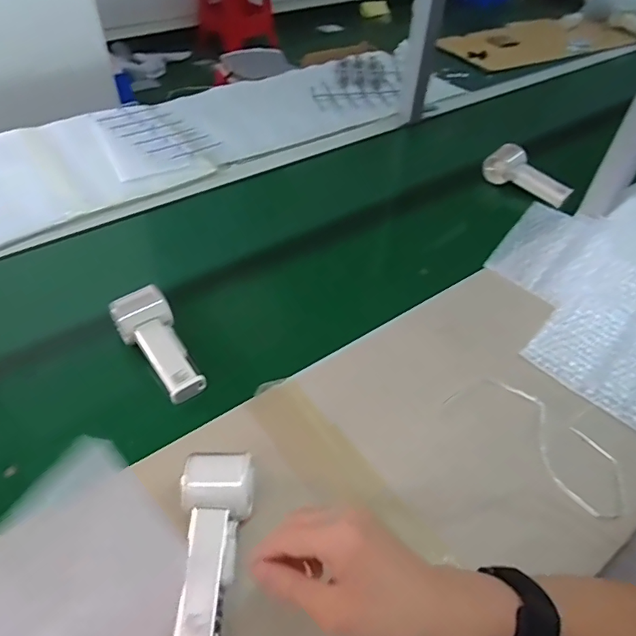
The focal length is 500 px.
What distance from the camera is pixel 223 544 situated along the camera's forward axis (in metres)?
0.412

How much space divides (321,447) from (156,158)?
23.48 inches

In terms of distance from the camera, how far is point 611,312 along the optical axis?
61.4cm

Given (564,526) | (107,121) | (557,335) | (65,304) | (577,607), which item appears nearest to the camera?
(577,607)

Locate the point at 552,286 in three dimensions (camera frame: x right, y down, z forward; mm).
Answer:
(316, -43, 670)

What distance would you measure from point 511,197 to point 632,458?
19.18 inches

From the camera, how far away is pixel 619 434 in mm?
539

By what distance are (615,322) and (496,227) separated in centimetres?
31.5

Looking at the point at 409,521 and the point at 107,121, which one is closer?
the point at 409,521

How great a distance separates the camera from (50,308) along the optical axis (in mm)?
1013

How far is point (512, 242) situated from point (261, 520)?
20.43 inches

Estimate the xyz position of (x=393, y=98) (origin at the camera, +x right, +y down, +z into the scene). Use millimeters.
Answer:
(162, -473, 1072)

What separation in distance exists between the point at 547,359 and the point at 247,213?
22.93 inches

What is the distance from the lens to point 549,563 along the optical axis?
56.0 cm

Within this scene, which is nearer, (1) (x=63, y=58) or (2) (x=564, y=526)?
(2) (x=564, y=526)

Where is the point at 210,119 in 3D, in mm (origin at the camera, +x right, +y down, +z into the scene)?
(-216, -400, 1002)

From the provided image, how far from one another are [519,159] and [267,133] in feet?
1.580

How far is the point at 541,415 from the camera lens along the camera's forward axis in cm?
55.4

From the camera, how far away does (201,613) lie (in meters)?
0.381

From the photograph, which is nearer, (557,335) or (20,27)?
(557,335)

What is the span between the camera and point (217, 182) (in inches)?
34.49

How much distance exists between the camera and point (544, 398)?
567 millimetres

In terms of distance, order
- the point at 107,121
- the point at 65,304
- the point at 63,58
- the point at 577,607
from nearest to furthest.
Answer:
the point at 577,607, the point at 107,121, the point at 65,304, the point at 63,58
